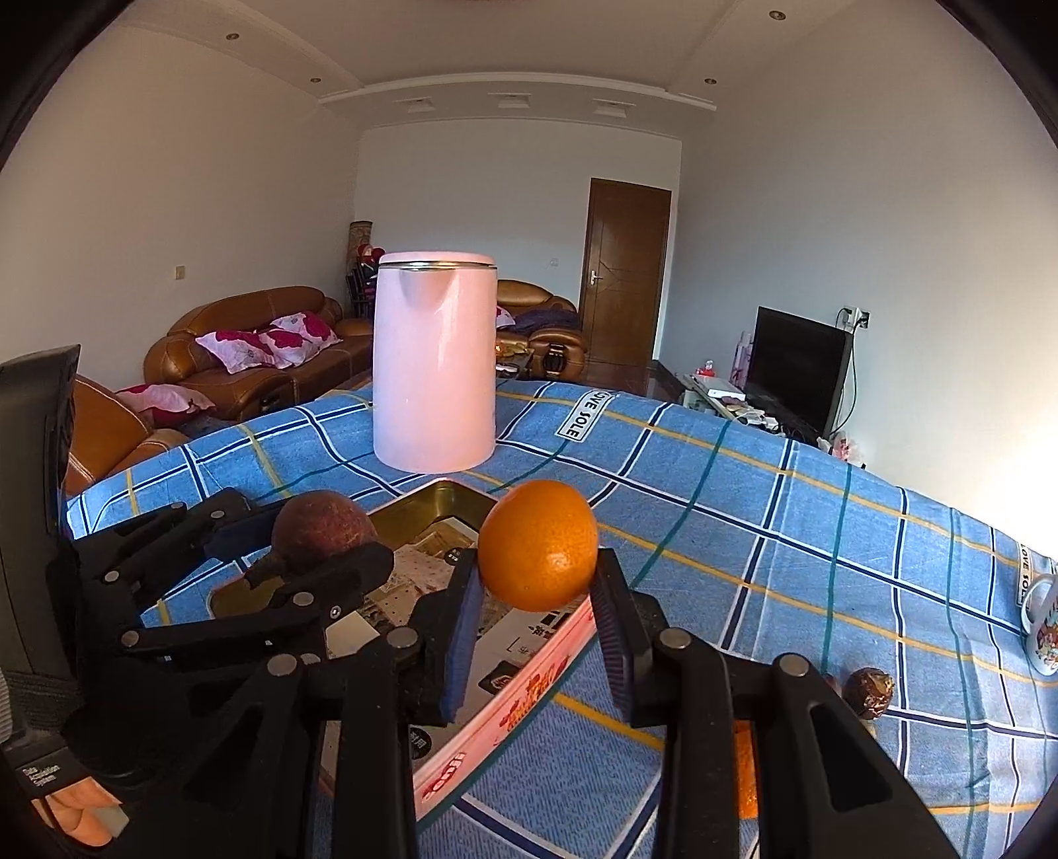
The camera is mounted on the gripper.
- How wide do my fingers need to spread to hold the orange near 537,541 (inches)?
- 1.3 in
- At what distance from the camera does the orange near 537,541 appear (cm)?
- 10.5 cm
